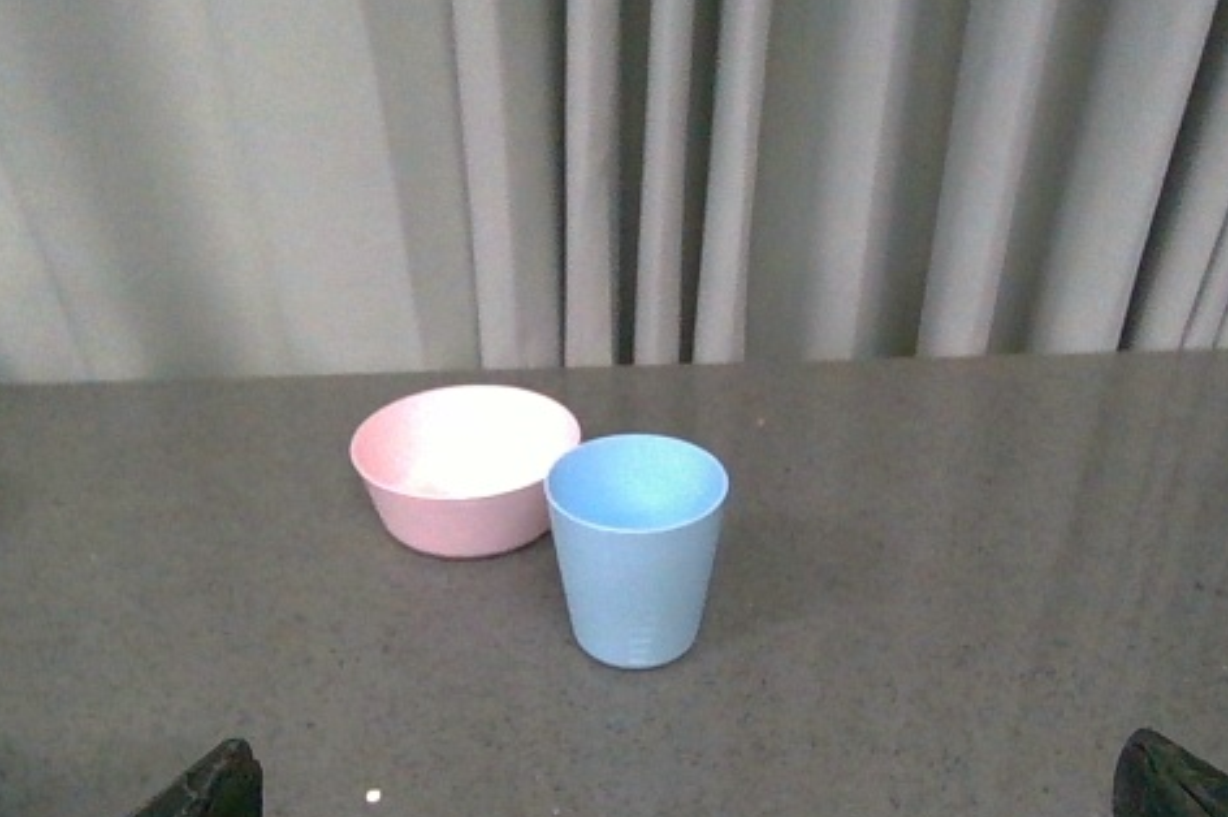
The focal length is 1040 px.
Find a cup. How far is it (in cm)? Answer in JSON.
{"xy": [636, 500], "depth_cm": 46.9}
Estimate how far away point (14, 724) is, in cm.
43.3
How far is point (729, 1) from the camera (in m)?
0.582
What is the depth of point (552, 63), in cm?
61.1
